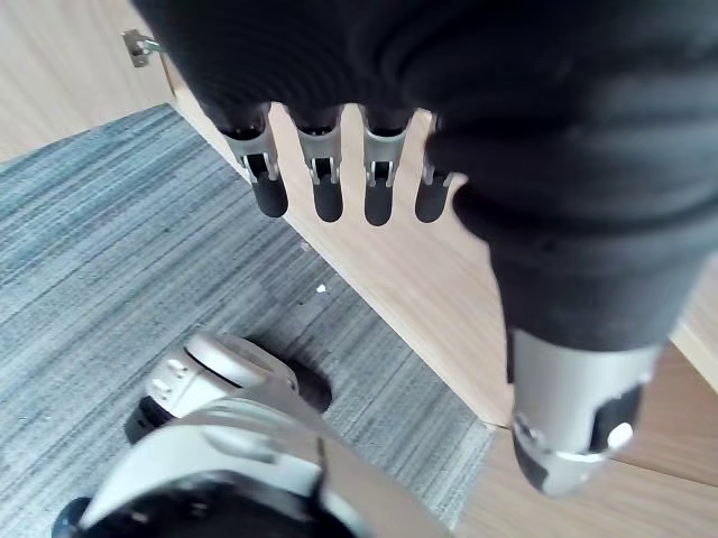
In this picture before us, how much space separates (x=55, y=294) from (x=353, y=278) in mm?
462

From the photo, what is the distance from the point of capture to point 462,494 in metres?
0.61

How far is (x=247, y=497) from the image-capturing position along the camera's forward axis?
125mm

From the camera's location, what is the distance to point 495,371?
64.3 centimetres

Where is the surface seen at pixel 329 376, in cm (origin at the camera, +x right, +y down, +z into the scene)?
(-7.0, 17.3, 60.7)

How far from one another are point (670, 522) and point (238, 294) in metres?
0.63

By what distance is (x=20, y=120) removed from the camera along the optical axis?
1.472ft

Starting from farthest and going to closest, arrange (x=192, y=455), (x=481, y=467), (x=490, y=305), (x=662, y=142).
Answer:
(x=490, y=305)
(x=481, y=467)
(x=192, y=455)
(x=662, y=142)

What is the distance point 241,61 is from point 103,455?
631 millimetres

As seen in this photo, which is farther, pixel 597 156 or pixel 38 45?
pixel 38 45

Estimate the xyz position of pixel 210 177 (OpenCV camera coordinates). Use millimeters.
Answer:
(-289, -186, 622)

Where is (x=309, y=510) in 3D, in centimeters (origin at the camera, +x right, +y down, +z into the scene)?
(-2.1, 8.4, 12.3)

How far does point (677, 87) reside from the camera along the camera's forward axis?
1.36 inches

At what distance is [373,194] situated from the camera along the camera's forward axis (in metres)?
0.18

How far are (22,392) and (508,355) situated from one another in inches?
26.73

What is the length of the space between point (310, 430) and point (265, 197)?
11.3 cm

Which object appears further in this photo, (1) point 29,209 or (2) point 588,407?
(1) point 29,209

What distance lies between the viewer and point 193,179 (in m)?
0.61

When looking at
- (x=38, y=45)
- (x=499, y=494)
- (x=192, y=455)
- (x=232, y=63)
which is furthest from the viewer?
(x=499, y=494)

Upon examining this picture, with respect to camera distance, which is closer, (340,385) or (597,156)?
(597,156)

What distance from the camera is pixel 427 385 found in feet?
2.16

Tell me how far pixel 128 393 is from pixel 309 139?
55.8 centimetres

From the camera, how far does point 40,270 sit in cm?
51.5
